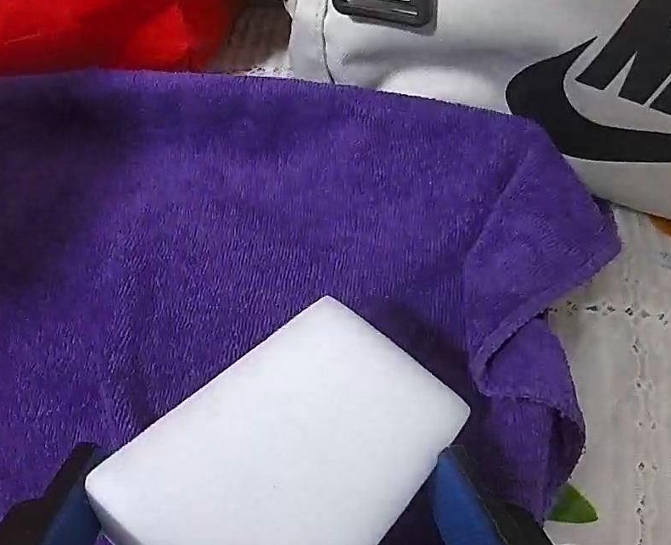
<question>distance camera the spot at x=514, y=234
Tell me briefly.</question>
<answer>About 149 mm from the camera.</answer>
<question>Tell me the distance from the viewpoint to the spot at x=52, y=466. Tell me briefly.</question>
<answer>It's about 140 mm away.</answer>
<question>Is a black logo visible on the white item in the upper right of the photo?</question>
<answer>Yes, a black swoosh logo is visible on it.</answer>
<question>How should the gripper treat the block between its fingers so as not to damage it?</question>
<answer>It should apply only gentle, even pressure to opposite sides of the block, as it may be soft enough to dent or tear.</answer>
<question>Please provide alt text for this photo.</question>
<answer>A gripper's fingers are on either side of a white rectangular block above a purple cloth, with a white Nike-branded item and something bright red in the background.</answer>
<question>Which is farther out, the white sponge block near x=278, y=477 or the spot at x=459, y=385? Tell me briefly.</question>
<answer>The spot at x=459, y=385 is deeper.</answer>
